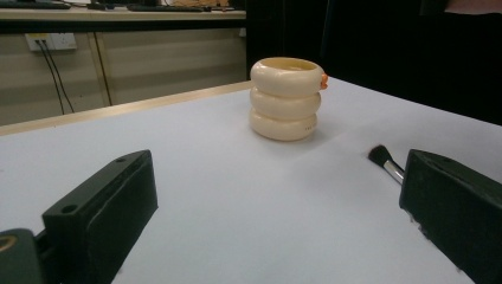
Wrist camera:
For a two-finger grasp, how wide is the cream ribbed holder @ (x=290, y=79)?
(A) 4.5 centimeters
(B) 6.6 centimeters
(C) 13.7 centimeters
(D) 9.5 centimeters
D
